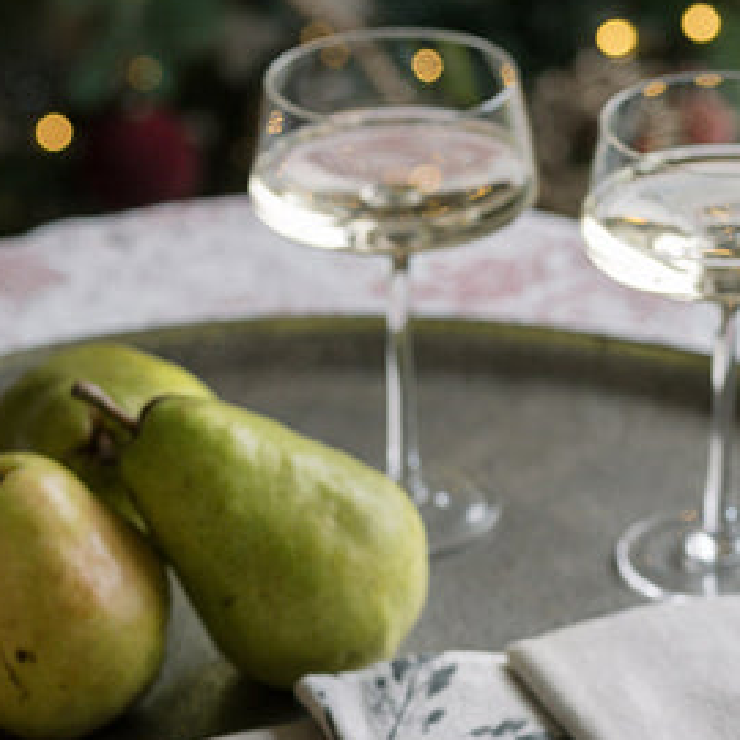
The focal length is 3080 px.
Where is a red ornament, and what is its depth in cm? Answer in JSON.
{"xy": [141, 157], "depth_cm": 163.1}
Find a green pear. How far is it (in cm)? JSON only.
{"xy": [278, 538], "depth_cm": 89.4}
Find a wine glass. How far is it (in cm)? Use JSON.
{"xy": [396, 193], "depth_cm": 98.1}
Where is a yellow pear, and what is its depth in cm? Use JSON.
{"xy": [45, 601], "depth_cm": 87.5}
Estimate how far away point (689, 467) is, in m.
1.032
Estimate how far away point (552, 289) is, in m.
1.190
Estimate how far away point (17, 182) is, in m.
1.712
